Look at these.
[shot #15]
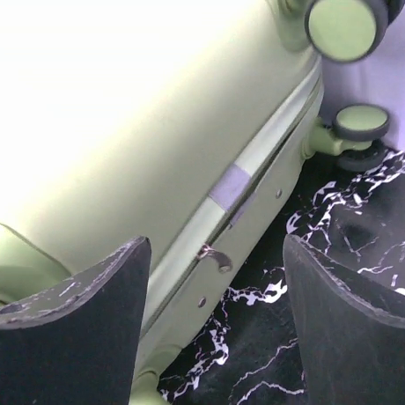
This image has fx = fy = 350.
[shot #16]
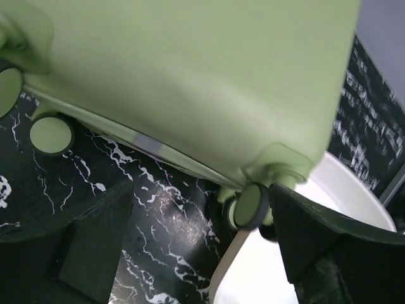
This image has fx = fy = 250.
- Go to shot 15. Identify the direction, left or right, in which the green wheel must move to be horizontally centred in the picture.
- left
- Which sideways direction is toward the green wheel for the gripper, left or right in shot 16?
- left
